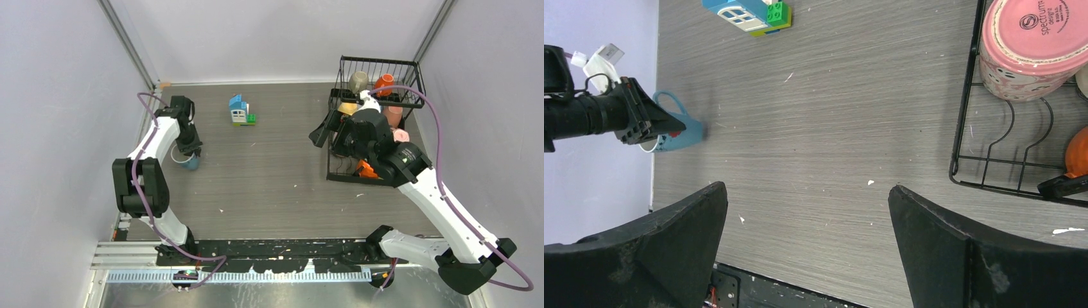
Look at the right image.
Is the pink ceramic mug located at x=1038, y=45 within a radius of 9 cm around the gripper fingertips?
No.
